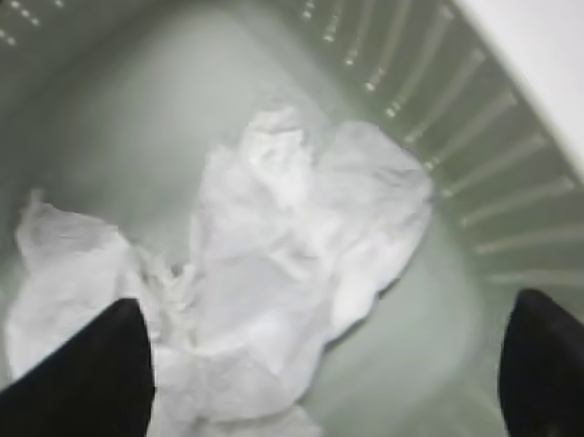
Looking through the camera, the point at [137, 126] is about 23.7 centimetres away.
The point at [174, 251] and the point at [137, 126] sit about 4.6 centimetres from each other.
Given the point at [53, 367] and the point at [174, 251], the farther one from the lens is the point at [174, 251].
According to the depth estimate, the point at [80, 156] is 23.6 centimetres from the camera.
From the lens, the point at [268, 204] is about 22.3 centimetres away.
